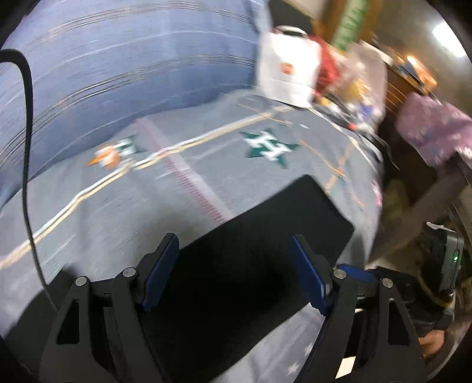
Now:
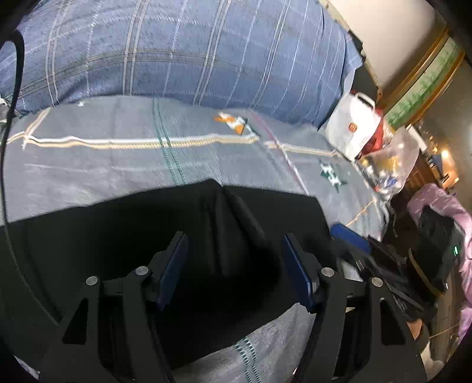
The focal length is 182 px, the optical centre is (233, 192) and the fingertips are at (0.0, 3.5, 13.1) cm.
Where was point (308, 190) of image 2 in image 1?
[219, 198]
